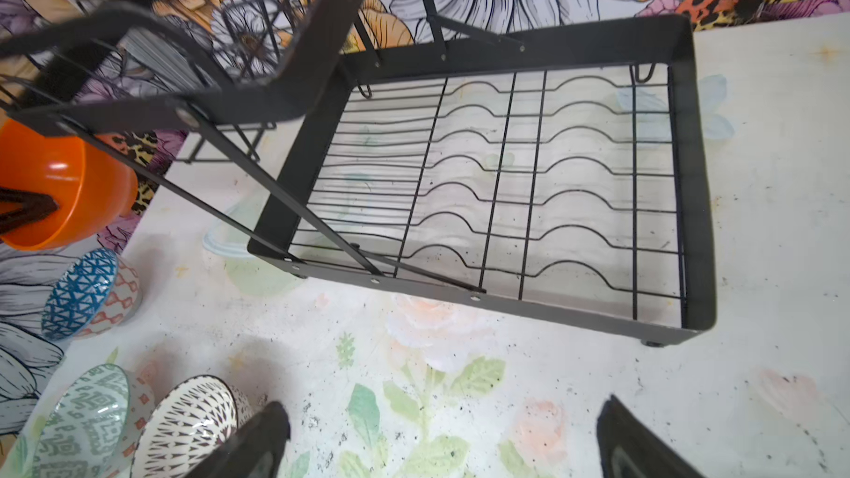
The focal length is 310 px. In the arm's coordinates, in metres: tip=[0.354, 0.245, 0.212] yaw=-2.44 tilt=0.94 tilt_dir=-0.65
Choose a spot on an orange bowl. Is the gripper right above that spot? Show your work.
Orange bowl: at (85, 178)
Where the gripper would land: (505, 405)
Error right in the picture ≈ -0.281 m
Error up in the picture ≈ 0.150 m
Picture right, in the arm's axes = (cos(yaw), sin(yaw)) = (cos(-2.44), sin(-2.44)) = (-0.764, -0.645)
Picture up, in the arm's axes = (-sin(yaw), cos(yaw)) = (0.645, -0.764)
Move = error right · picture right + error up · picture up = -0.281 · (-0.764, -0.645) + 0.150 · (0.645, -0.764) = (0.311, 0.067) m
New position = tip + move = (0.354, 0.245) + (0.311, 0.067) = (0.665, 0.312) m
Distance to move = √(0.311² + 0.067²) = 0.318 m
Lined up (within 0.02 m)? 0.318 ≥ 0.02, so no
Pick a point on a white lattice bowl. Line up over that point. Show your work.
White lattice bowl: at (201, 412)
Where the gripper would land: (505, 405)
Error right in the picture ≈ -0.308 m
Error up in the picture ≈ -0.005 m
Picture right, in the arm's axes = (cos(yaw), sin(yaw)) = (cos(-2.44), sin(-2.44)) = (-0.764, -0.645)
Picture up, in the arm's axes = (-sin(yaw), cos(yaw)) = (0.645, -0.764)
Move = error right · picture right + error up · picture up = -0.308 · (-0.764, -0.645) + (-0.005) · (0.645, -0.764) = (0.232, 0.202) m
New position = tip + move = (0.354, 0.245) + (0.232, 0.202) = (0.586, 0.447) m
Distance to move = √(0.232² + 0.202²) = 0.308 m
Lined up before moving (within 0.02 m)? 0.308 ≥ 0.02, so no
